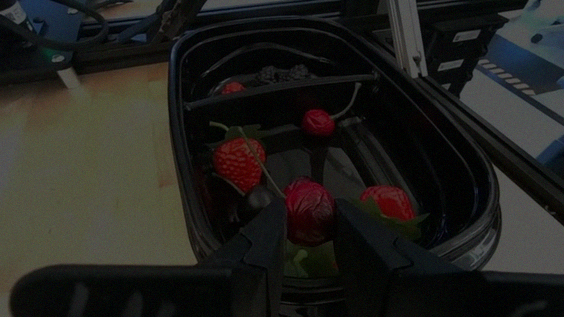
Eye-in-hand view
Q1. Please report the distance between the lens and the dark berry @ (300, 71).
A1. ~25.6 cm

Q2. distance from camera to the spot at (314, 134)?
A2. ~21.7 cm

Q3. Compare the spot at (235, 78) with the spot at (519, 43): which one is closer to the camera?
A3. the spot at (235, 78)

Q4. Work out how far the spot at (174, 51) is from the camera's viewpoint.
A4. ~21.0 cm

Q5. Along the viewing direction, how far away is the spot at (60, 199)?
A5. ~17.8 cm

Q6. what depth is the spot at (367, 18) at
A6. ~33.2 cm

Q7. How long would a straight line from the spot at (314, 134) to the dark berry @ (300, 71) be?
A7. ~7.2 cm

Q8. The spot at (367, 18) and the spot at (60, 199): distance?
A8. ~34.3 cm

